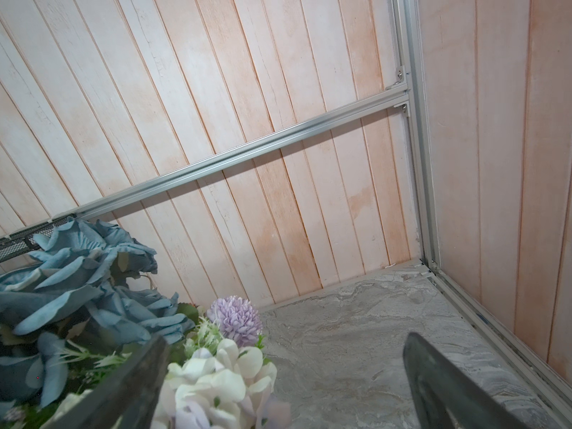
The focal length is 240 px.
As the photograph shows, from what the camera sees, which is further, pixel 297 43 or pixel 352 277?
pixel 352 277

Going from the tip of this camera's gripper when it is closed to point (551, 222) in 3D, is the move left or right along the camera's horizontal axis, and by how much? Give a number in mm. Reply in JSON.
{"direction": "right", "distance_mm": 343}

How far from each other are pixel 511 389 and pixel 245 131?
58.5 cm

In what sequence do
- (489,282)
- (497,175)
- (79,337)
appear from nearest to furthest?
(79,337), (497,175), (489,282)

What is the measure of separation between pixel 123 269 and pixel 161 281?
1.531ft

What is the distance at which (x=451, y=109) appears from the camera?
1.367 ft

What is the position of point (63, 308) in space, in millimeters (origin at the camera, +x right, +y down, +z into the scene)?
(-134, 53, 143)

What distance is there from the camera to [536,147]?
0.30 meters

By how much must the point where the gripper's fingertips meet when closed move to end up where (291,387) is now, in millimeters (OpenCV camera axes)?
(11, 241, 337)

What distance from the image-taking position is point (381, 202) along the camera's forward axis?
1.913 ft

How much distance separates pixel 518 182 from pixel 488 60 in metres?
0.16

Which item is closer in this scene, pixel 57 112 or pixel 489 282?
pixel 489 282

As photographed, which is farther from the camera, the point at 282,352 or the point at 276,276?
the point at 276,276

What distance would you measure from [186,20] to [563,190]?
0.63 m

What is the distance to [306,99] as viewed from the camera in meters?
0.50

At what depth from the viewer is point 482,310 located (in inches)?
18.99

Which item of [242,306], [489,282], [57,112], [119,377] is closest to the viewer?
[119,377]

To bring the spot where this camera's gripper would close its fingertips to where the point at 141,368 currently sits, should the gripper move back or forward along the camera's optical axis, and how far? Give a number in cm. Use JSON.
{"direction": "back", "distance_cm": 1.8}

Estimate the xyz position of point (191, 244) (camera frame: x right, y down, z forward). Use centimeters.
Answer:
(-24.0, 7.1, 60.3)

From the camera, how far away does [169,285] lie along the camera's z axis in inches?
25.08

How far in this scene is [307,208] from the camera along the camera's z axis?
1.915ft

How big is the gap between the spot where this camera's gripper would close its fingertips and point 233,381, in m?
0.06

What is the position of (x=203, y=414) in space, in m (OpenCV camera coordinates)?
(-0.041, 0.092, 0.118)

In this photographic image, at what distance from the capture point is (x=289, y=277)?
0.64 metres

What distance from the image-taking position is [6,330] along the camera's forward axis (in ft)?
0.45

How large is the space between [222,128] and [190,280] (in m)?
0.38

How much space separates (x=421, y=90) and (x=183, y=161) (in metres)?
0.51
